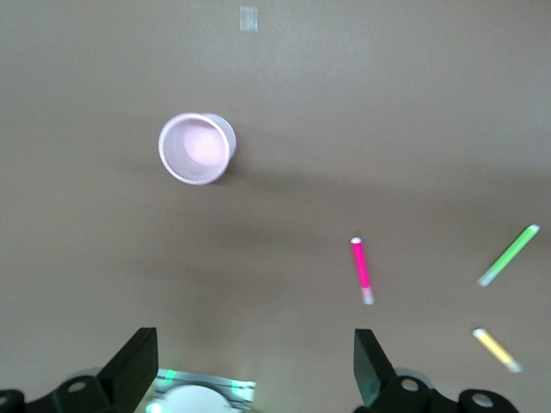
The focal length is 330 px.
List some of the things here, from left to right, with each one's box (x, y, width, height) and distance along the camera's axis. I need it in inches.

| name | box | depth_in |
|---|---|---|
| white cup | [158, 113, 79, 72] | 20.4 |
| pink marker | [350, 237, 25, 68] | 22.4 |
| yellow marker | [473, 328, 50, 45] | 24.6 |
| green marker | [477, 225, 63, 62] | 21.8 |

